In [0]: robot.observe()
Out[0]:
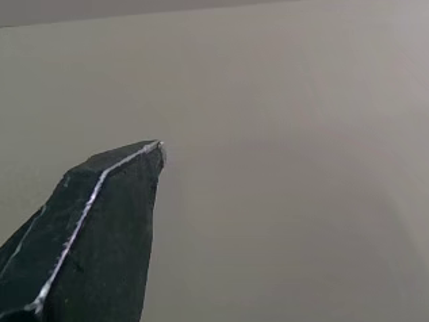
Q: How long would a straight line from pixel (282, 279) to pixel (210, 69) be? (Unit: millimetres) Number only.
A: 70
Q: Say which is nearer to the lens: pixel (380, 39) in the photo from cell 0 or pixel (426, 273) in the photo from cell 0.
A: pixel (426, 273) in the photo from cell 0
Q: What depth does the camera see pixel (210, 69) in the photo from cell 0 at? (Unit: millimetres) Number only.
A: 152
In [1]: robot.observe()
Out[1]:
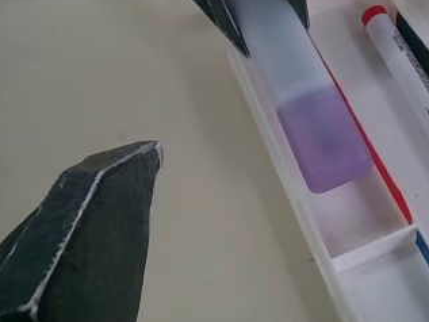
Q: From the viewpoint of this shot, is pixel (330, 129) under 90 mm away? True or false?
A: False
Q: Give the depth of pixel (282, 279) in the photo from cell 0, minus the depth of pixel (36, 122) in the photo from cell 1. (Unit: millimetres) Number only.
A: -164
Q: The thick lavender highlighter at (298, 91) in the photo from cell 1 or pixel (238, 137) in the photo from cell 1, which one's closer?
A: thick lavender highlighter at (298, 91) in the photo from cell 1
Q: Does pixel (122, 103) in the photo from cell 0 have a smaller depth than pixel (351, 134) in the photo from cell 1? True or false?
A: True
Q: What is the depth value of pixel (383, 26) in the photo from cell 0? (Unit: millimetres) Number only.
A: 178
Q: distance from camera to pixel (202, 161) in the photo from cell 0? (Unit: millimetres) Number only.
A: 124
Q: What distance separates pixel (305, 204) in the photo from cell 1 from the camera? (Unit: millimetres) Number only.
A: 208
